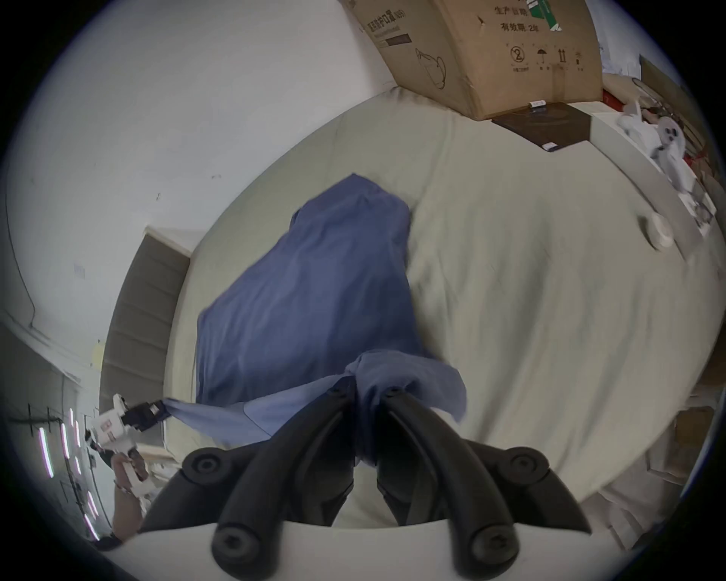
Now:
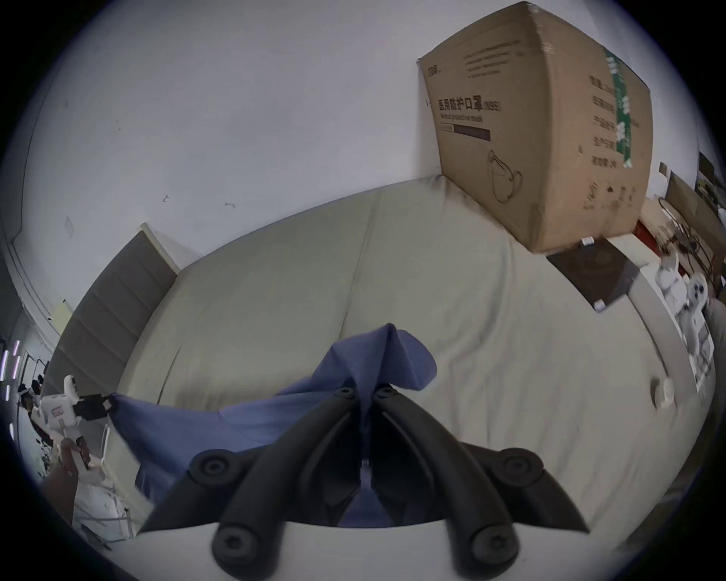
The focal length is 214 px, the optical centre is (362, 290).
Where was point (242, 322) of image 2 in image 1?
[245, 252]
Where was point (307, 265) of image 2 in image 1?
[287, 191]
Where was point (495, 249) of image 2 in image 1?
[439, 125]
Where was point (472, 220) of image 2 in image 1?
[420, 111]
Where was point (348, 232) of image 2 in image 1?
[316, 155]
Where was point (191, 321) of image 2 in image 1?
[209, 276]
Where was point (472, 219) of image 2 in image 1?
[420, 110]
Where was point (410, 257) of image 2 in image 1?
[364, 153]
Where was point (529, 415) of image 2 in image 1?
[478, 238]
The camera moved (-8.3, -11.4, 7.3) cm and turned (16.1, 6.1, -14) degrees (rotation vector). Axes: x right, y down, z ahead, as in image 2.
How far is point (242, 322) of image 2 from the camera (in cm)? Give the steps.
In image 1: (245, 252)
Lens distortion: too large to triangulate
Estimated depth ≈ 44.2 cm
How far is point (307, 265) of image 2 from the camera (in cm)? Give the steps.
In image 1: (287, 191)
Lens distortion: too large to triangulate
Estimated depth ≈ 52.3 cm
